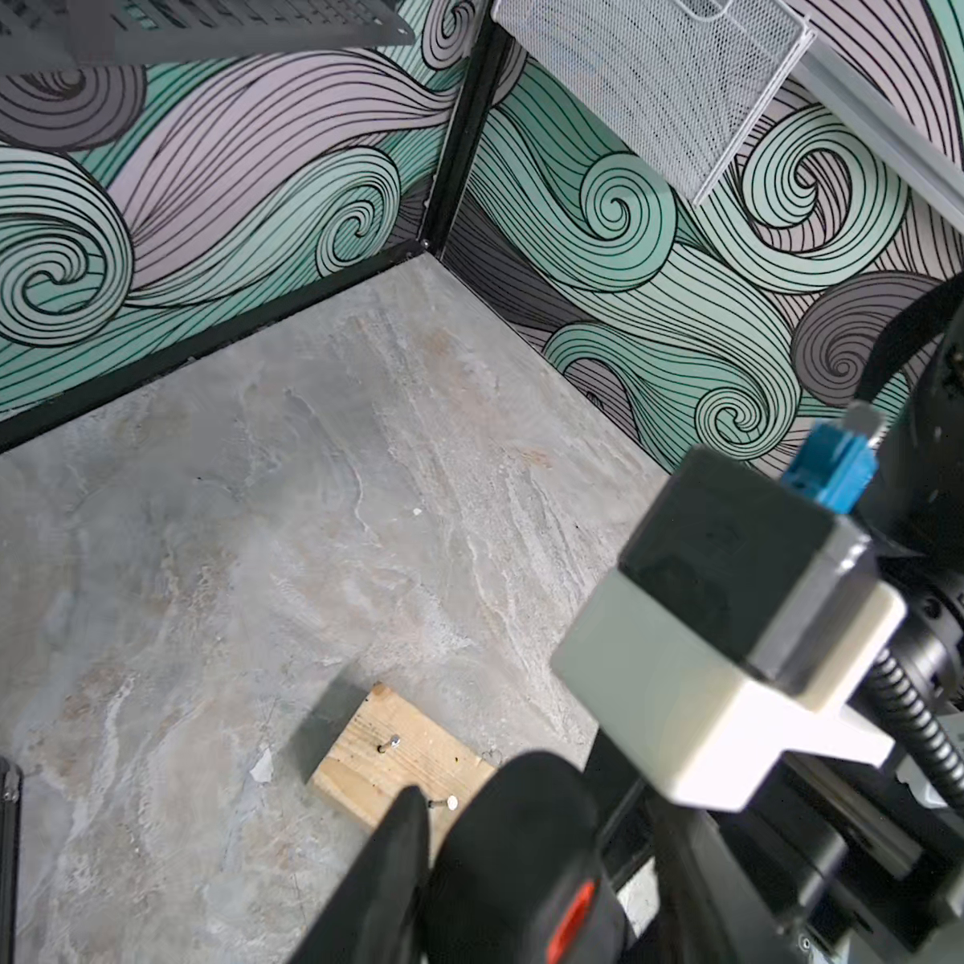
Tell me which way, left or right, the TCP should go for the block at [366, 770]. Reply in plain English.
In the photo, the block at [366, 770] is found to the left of the gripper.

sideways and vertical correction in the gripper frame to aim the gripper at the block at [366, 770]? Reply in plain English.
The in-plane displacement from the gripper axis to the block at [366, 770] amounts to 0.126 metres left and 0.255 metres down.

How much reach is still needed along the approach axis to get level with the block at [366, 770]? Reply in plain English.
Along where the gripper points, the separation between its tips and the block at [366, 770] is 0.201 metres.

